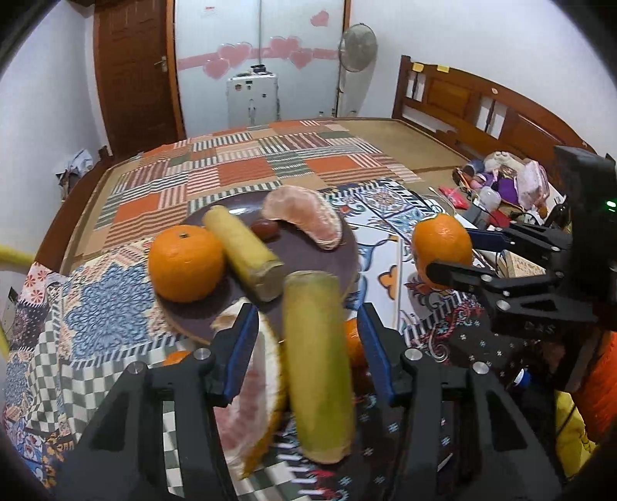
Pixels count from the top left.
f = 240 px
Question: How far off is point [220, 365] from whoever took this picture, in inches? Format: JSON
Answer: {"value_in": 2.8}

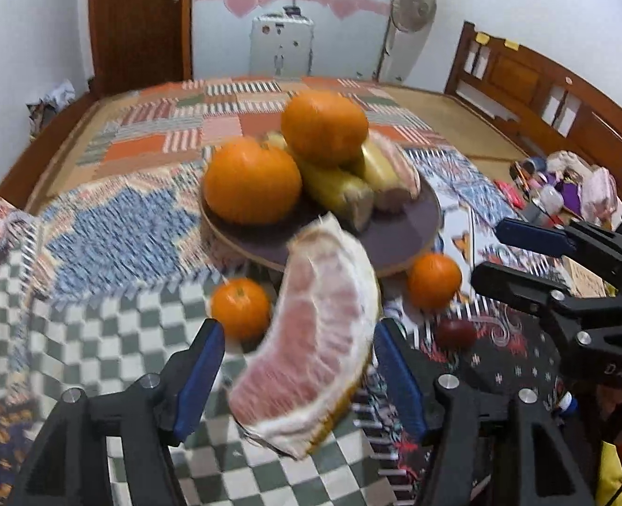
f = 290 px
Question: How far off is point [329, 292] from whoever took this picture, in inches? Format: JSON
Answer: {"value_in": 5.4}

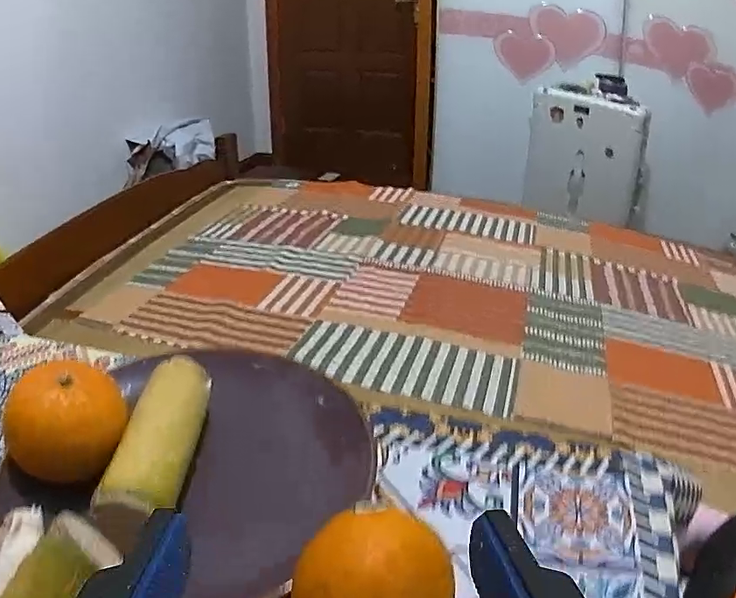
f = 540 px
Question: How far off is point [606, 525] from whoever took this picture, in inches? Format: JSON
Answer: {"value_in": 9.1}

